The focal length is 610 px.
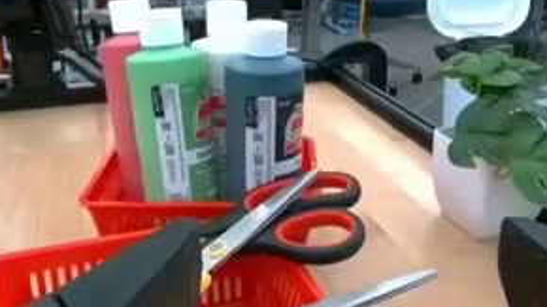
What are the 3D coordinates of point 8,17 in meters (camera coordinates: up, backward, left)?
(0.148, -0.666, 0.289)

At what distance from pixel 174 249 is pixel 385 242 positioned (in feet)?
1.200

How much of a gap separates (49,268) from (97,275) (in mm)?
269

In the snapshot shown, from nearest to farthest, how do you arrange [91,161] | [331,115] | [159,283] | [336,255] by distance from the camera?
[159,283], [336,255], [91,161], [331,115]

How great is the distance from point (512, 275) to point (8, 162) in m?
0.549

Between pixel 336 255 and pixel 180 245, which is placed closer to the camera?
pixel 180 245

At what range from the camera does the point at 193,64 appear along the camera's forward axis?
1.229ft

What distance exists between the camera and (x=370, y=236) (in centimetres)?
44.9

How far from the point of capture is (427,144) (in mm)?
596

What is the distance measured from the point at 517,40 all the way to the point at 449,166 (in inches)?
81.19

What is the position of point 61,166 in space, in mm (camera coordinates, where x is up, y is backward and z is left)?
(-12, -562, 194)

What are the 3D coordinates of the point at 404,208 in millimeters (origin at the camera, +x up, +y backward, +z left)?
(-44, -488, -106)

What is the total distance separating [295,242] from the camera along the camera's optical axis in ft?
1.124

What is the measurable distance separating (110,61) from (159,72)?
0.061 metres

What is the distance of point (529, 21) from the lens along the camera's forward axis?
2320 mm

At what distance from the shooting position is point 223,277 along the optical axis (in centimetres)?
35.8

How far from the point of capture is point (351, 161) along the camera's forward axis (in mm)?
575

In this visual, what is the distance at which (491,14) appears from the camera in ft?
7.240

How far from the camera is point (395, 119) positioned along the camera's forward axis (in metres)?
0.658

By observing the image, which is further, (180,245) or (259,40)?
(259,40)

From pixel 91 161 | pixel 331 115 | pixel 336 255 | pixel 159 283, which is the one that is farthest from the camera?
pixel 331 115

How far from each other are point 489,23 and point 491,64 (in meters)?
1.977
